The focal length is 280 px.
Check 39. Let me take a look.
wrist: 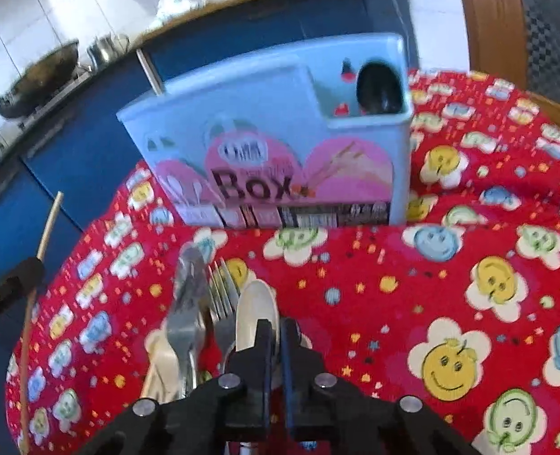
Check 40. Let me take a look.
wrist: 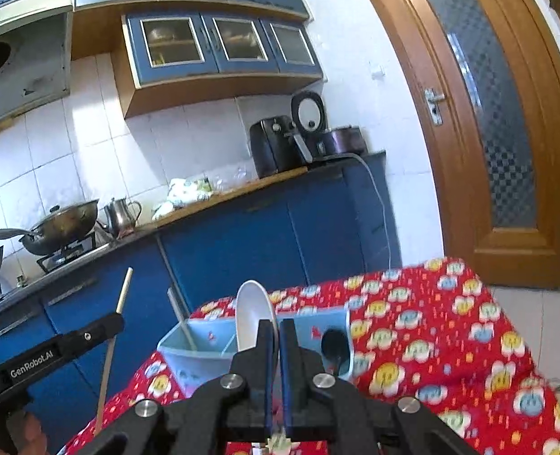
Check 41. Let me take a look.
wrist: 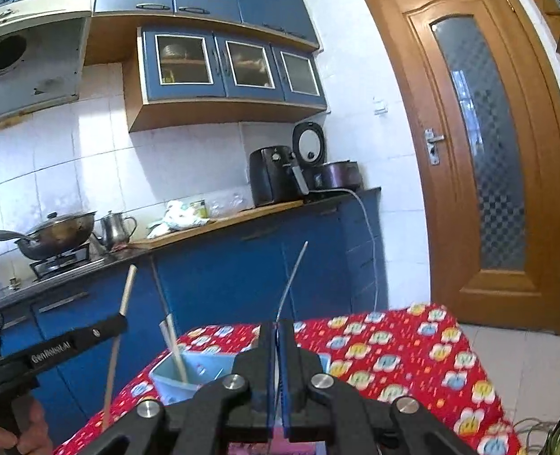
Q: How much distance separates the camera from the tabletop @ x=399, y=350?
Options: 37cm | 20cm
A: 37cm
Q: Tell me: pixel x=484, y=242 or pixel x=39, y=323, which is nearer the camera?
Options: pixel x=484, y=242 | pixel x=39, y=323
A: pixel x=39, y=323
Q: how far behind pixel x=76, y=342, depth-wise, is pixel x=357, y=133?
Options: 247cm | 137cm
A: 137cm
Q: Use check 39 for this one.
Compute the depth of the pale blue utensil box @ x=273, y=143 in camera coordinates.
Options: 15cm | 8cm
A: 15cm
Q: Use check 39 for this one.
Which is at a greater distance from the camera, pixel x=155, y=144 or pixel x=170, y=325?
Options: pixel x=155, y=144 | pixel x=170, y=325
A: pixel x=155, y=144
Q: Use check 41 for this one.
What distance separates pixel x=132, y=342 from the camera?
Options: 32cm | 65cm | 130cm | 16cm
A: 65cm
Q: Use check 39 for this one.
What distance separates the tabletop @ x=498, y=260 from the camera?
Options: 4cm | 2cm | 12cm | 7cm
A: 12cm
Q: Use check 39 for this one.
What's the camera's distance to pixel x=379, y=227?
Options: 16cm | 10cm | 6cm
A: 16cm
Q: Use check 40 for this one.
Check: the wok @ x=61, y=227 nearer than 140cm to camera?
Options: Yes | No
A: Yes
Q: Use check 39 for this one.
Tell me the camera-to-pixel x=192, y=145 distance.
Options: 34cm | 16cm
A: 16cm
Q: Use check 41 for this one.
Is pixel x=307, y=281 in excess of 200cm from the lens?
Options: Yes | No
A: No
